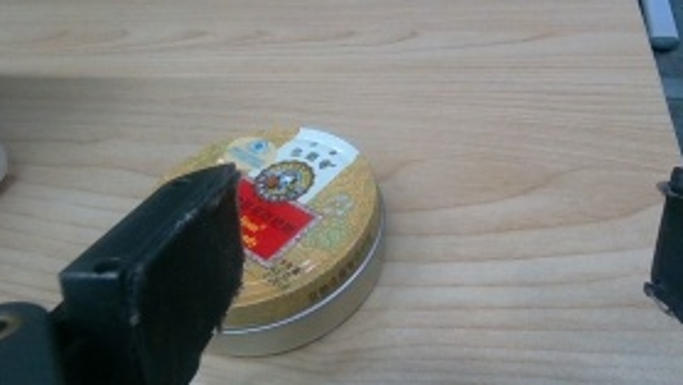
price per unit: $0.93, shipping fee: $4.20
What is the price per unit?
$0.93

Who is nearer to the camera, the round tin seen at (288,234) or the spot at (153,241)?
spot at (153,241)

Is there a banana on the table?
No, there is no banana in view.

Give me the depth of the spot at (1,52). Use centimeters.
31.6

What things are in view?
A round gold tin with a red and white label, a wooden table, and black gripper fingers at the left and right edges.

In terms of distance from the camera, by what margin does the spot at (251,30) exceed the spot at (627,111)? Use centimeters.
9.8

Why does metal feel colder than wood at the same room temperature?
Metal conducts heat away from your skin faster than wood does.

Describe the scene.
A round gold tin with a red and white design on its lid sits on a light wood-grain table. Black gripper fingers appear at the left and right, with the left one partly covering the tin. The edge of the table is visible at the upper right.

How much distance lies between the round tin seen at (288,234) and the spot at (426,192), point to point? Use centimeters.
5.7

